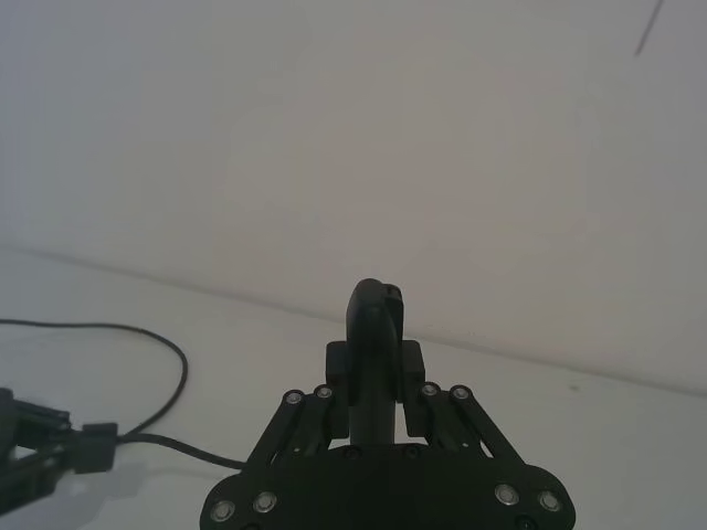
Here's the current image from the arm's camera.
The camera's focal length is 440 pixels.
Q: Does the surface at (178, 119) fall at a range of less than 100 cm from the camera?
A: Yes.
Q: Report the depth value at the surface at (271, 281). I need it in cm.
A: 55.6 cm.
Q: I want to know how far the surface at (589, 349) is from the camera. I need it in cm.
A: 46.6 cm.
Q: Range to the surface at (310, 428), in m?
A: 0.133 m.
